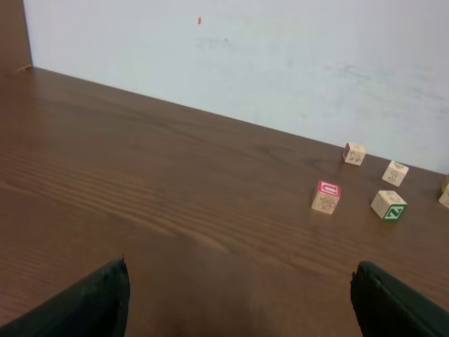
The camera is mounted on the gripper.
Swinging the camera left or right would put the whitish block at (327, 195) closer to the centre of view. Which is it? Right
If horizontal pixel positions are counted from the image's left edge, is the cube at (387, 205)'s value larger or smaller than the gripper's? Larger
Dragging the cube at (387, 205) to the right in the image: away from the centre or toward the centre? Away from the centre
